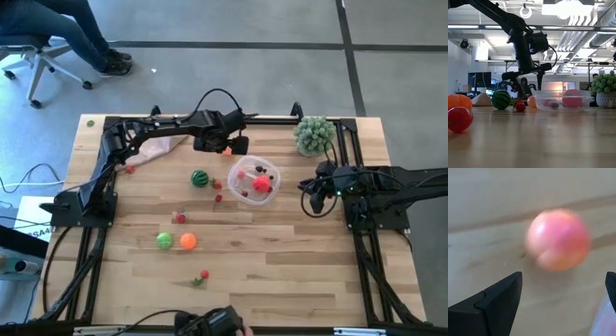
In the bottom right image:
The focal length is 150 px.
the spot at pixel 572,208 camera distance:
155 millimetres
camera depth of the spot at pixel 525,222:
153 millimetres
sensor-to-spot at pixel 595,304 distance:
166 millimetres
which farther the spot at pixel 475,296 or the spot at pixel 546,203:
The spot at pixel 546,203
